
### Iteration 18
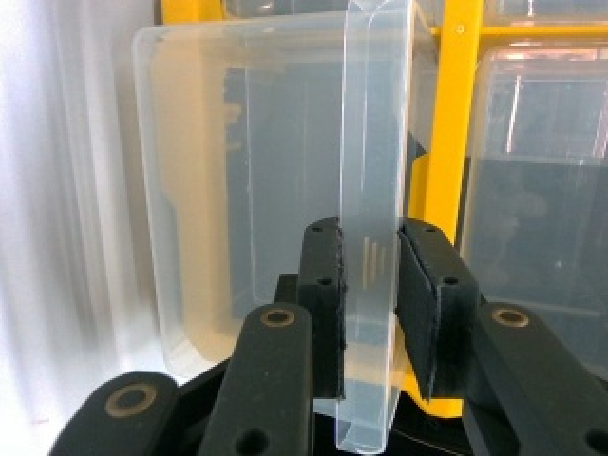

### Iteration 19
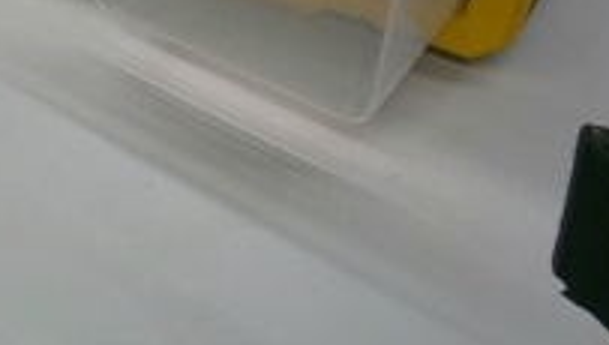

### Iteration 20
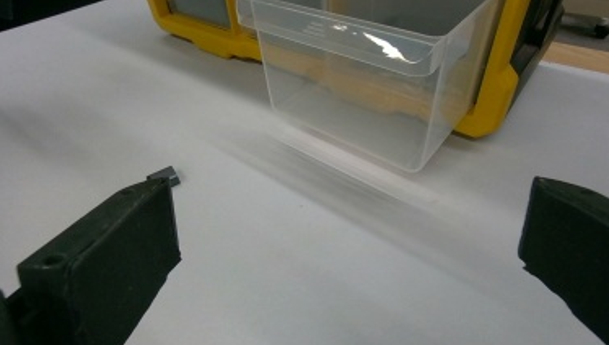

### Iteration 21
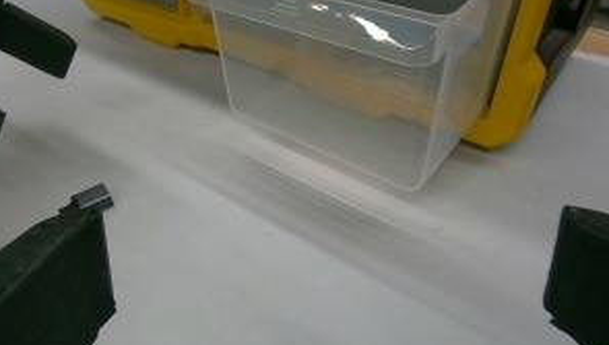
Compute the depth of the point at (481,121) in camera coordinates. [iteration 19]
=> The depth is 24.2 cm.
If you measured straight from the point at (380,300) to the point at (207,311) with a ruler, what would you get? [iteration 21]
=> ~7.1 cm
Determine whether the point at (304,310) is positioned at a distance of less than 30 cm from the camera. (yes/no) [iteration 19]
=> yes
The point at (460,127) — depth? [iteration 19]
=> Somewhere near 23.8 cm.
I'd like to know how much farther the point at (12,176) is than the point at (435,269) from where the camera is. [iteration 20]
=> I'd say 8.4 cm.
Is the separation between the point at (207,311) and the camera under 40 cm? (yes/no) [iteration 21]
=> yes
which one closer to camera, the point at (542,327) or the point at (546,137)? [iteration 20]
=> That would be the point at (542,327).
